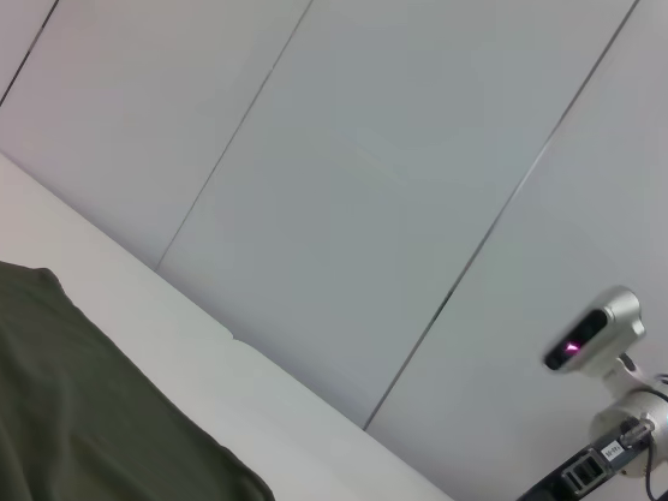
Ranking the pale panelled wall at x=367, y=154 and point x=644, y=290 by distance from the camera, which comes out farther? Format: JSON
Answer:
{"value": "pale panelled wall at x=367, y=154"}
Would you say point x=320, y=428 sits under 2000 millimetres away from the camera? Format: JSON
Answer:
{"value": true}
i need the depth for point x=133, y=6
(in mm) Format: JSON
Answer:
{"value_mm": 1113}
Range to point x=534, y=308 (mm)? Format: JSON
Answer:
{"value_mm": 867}
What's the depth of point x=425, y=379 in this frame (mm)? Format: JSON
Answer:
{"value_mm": 898}
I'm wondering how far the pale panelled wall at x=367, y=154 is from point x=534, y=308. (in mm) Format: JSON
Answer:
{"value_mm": 290}
